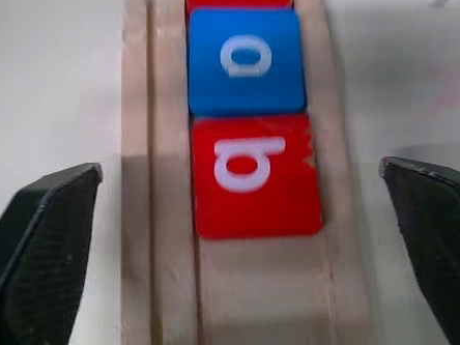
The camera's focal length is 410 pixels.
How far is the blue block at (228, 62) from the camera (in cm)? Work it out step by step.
Actual span ~ 3.1 cm
Edge pixels: (189, 62), (302, 62)
Span in the image = 302 - 189 = 113 px
Distance = focal length * actual span / span in the image = 410 * 3.1 / 113 = 11.2 cm
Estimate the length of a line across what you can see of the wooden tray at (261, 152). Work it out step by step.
Actual span ~ 6.2 cm
Edge pixels: (122, 152), (346, 152)
Span in the image = 346 - 122 = 224 px
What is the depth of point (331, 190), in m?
0.108
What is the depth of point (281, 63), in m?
0.113
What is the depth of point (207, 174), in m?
0.105
